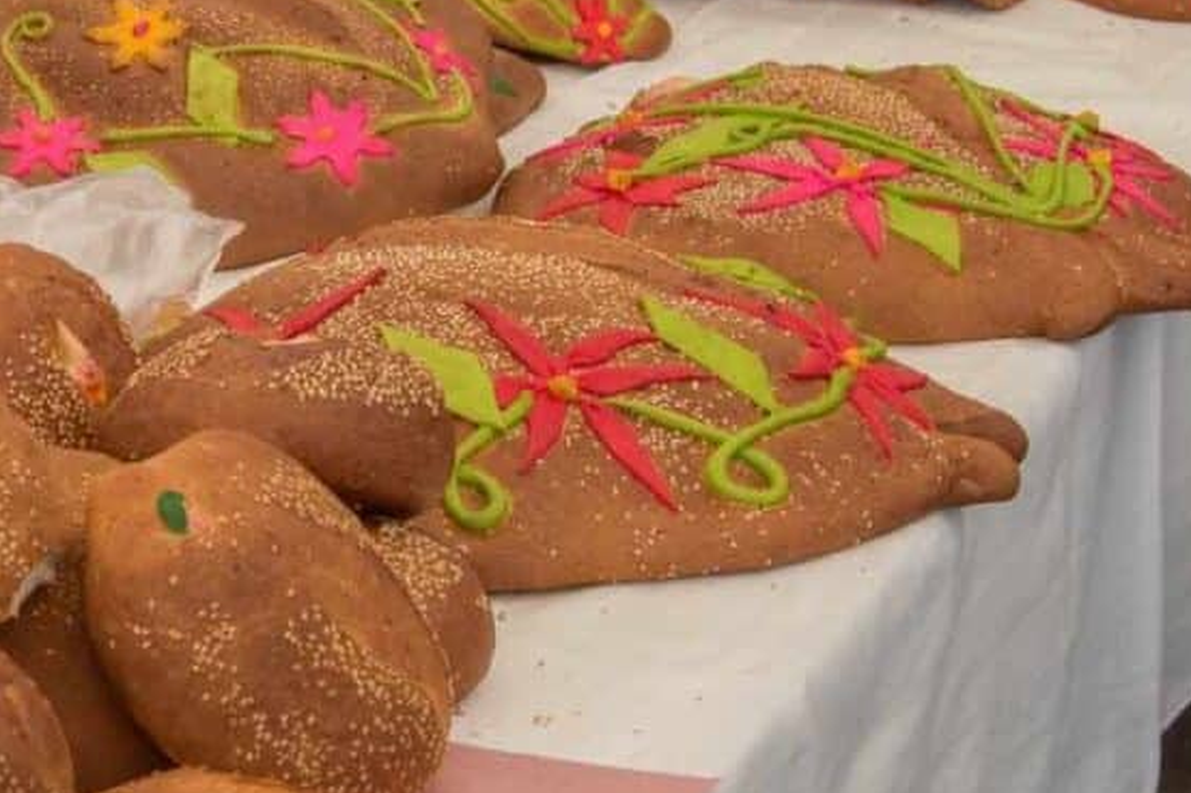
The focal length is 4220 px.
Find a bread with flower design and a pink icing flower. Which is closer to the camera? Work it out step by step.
Bread with flower design: at (645, 404), depth ≈ 196.0 cm
Pink icing flower: at (825, 184), depth ≈ 226.2 cm
Comparison: 196.0 < 226.2
Answer: bread with flower design
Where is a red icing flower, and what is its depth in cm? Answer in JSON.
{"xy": [582, 391], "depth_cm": 195.8}
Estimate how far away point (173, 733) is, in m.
1.643
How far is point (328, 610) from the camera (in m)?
1.657
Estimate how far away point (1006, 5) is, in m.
2.874
